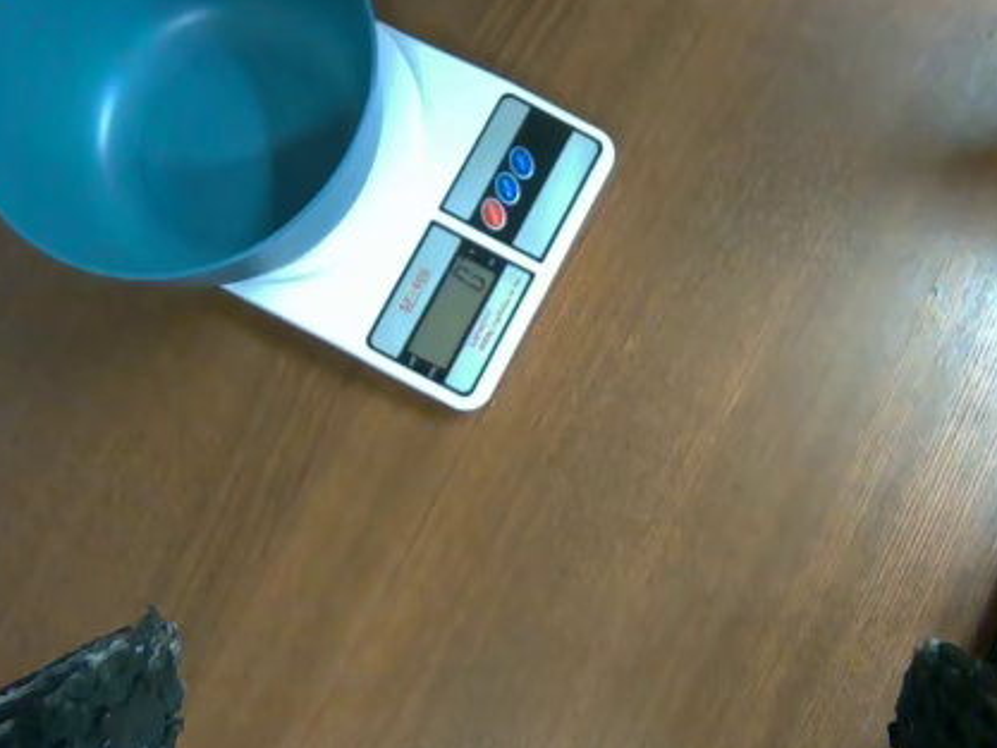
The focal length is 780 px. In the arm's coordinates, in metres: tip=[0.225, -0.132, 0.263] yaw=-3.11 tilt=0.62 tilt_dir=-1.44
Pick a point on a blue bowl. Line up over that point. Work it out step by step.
Blue bowl: pixel (163, 94)
Where the gripper would land: (589, 567)
Offset right in the image ≈ -0.199 m
Offset up in the image ≈ 0.218 m
Image right, in the arm's axes = (cos(yaw), sin(yaw)) = (cos(-3.11), sin(-3.11)) = (-1.000, -0.032)
Image up, in the arm's axes = (-sin(yaw), cos(yaw)) = (0.032, -1.000)
Move = offset right × image right + offset up × image up = -0.199 × (-1.000, -0.032) + 0.218 × (0.032, -1.000) = (0.206, -0.212) m
New position = tip + move = (0.225, -0.132) + (0.206, -0.212) = (0.431, -0.344) m
Distance to move = √(0.206² + (-0.212)²) = 0.296 m
Lined up before the move (within 0.02 m)? 0.296 ≥ 0.02, so no
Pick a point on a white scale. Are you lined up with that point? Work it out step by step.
White scale: pixel (419, 285)
Where the gripper would land: (589, 567)
Offset right in the image ≈ -0.079 m
Offset up in the image ≈ 0.131 m
Image right, in the arm's axes = (cos(yaw), sin(yaw)) = (cos(-3.11), sin(-3.11)) = (-1.000, -0.032)
Image up, in the arm's axes = (-sin(yaw), cos(yaw)) = (0.032, -1.000)
Move = offset right × image right + offset up × image up = -0.079 × (-1.000, -0.032) + 0.131 × (0.032, -1.000) = (0.083, -0.128) m
New position = tip + move = (0.225, -0.132) + (0.083, -0.128) = (0.308, -0.260) m
Distance to move = √(0.083² + (-0.128)²) = 0.153 m
Lined up (within 0.02 m)? 0.153 ≥ 0.02, so no
